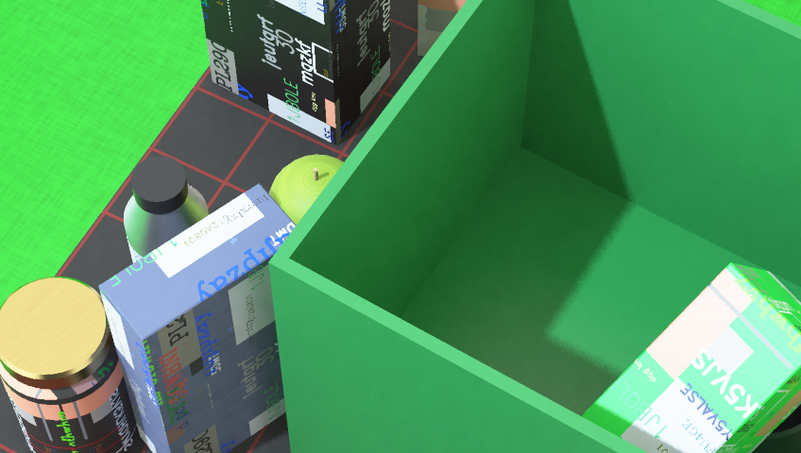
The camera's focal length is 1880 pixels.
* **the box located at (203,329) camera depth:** 37.6 inches
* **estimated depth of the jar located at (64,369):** 38.5 inches
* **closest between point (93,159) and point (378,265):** point (378,265)
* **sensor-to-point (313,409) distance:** 39.7 inches
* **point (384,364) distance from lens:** 35.9 inches
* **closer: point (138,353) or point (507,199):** point (138,353)
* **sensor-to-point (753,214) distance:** 43.6 inches
